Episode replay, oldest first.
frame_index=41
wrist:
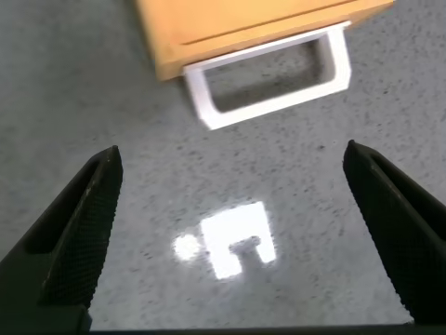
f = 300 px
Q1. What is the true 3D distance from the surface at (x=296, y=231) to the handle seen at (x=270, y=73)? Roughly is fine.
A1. 7 inches

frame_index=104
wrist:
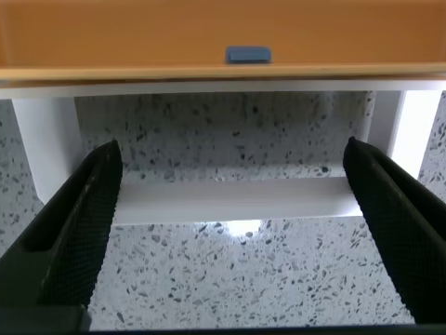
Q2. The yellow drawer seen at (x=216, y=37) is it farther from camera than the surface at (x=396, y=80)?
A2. yep

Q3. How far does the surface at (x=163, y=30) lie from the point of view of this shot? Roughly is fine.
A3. 5 inches

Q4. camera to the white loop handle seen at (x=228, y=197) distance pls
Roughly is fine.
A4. 5 inches

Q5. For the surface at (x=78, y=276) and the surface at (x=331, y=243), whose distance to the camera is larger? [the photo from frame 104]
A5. the surface at (x=331, y=243)

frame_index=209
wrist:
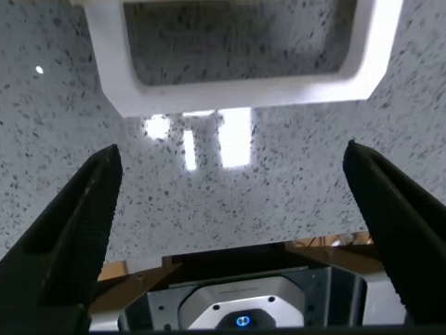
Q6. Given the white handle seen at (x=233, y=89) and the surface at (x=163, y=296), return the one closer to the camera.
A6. the white handle seen at (x=233, y=89)

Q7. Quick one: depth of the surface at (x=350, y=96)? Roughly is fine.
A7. 6 inches

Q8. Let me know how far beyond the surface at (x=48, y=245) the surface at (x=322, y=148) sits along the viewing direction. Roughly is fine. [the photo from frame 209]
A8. 6 inches

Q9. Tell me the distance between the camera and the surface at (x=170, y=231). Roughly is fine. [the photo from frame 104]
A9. 6 inches

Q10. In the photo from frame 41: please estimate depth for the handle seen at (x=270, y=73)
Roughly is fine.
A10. 12 inches

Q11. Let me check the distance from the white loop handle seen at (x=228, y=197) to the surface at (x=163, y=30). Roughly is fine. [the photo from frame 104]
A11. 3 inches

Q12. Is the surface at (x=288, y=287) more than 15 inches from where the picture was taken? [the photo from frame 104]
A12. nope

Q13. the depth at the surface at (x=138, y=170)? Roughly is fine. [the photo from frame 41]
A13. 11 inches

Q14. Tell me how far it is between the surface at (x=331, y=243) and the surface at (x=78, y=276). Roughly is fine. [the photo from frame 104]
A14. 5 inches

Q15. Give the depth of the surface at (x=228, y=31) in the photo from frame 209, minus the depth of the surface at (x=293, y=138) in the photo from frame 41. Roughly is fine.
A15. -6 inches

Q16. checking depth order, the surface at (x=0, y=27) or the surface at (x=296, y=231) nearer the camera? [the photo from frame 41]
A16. the surface at (x=0, y=27)

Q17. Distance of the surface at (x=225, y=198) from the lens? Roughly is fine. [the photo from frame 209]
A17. 9 inches

